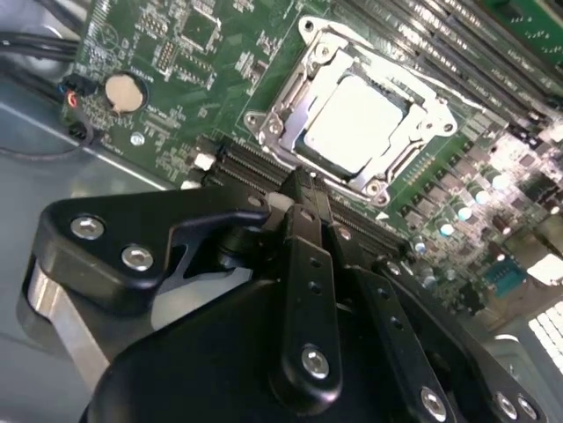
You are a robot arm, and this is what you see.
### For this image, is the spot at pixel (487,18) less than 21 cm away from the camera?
yes

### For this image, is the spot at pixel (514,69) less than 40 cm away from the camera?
yes

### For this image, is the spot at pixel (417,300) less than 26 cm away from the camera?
yes

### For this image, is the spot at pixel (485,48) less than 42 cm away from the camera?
yes

